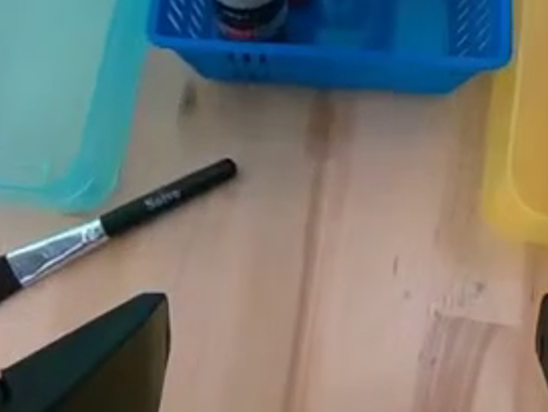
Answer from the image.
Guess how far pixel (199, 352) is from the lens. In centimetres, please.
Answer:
Around 29.6 centimetres
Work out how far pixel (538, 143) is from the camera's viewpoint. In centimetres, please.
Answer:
Around 31.4 centimetres
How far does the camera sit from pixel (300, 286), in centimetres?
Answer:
Around 30.1 centimetres
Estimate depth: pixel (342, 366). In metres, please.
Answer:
Around 0.292 metres
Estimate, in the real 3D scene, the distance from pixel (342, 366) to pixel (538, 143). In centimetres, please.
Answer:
Around 14.4 centimetres
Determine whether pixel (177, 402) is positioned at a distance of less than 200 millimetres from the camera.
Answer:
No
